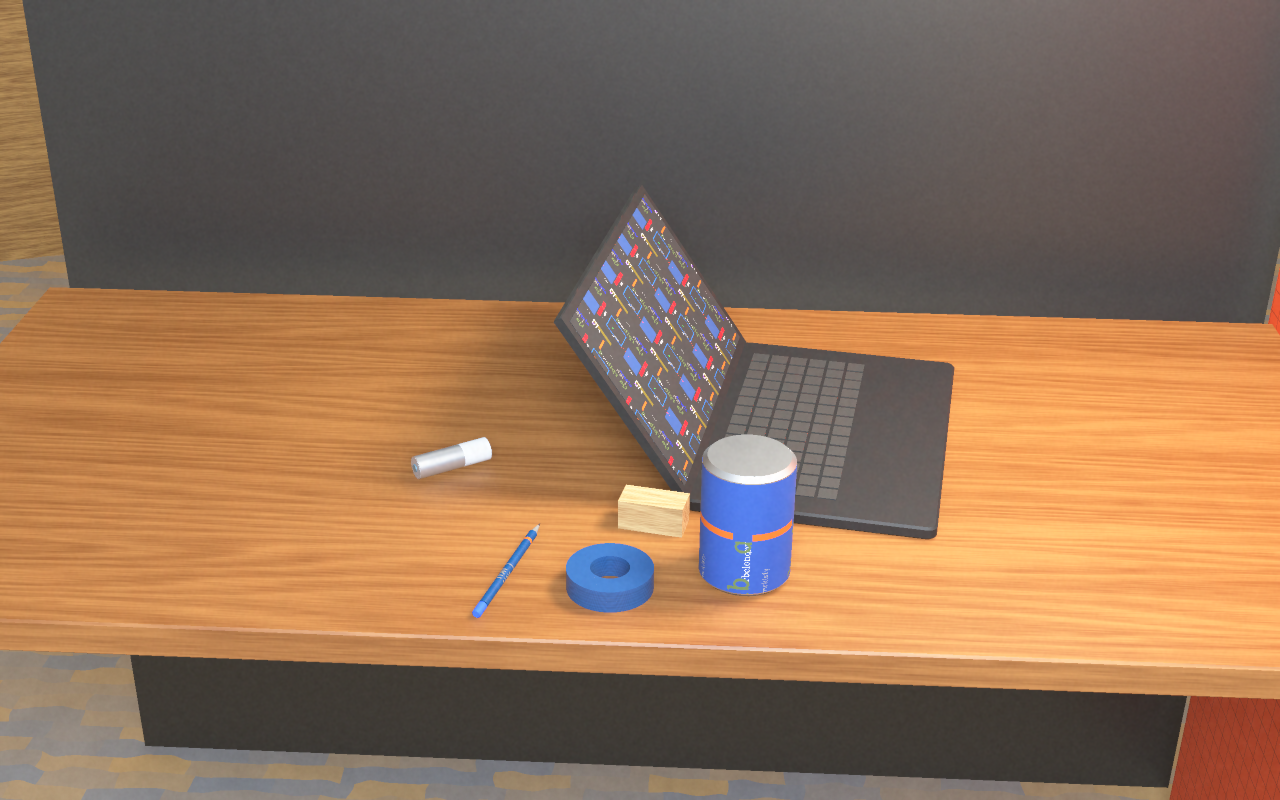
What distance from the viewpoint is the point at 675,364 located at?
4.997 ft

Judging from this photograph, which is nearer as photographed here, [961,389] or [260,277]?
[961,389]

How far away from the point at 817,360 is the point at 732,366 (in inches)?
3.49

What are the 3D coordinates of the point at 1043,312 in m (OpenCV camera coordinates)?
(0.453, -0.098, 1.870)

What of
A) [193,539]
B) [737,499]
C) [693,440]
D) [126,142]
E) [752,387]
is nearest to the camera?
[737,499]

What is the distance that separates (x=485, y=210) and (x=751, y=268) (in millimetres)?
303

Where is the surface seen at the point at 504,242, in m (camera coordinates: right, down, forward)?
(-0.152, -0.176, 1.862)

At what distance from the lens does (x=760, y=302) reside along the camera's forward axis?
74.07 inches

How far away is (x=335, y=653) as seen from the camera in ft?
4.20

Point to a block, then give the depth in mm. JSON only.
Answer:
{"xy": [653, 511], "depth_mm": 1389}

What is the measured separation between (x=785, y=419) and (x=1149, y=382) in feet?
1.26

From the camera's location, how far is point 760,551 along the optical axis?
51.02 inches

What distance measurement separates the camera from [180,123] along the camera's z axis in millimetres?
1815

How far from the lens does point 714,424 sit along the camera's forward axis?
1541 millimetres

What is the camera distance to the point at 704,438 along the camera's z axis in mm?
1508

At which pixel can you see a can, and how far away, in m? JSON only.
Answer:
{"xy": [747, 514], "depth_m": 1.279}

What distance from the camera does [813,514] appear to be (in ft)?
4.62

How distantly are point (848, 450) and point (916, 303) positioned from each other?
41.9 centimetres

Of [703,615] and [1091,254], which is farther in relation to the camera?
[1091,254]
